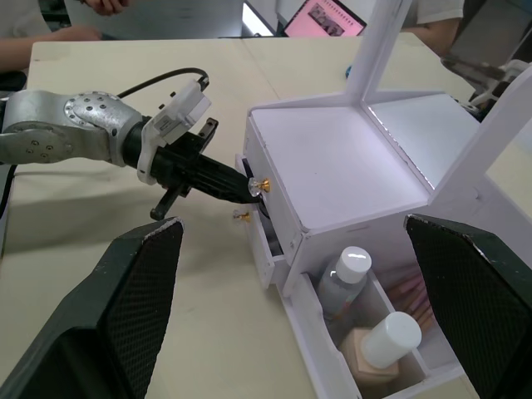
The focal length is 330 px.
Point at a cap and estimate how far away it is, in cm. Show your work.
Pixel: (396, 336)
Opposite edges: (379, 323), (402, 357)
Apparent size = sqrt((402 - 379)^2 + (357 - 323)^2) = 41 px
Physical size ≈ 2.6 cm
Depth = focal length * physical size / apparent size = 330 * 2.6 / 41 = 20.9 cm
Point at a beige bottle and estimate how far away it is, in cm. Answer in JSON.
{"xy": [371, 352], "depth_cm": 23.4}
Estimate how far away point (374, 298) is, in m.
0.28
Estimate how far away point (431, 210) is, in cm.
27.9
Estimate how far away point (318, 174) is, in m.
0.29
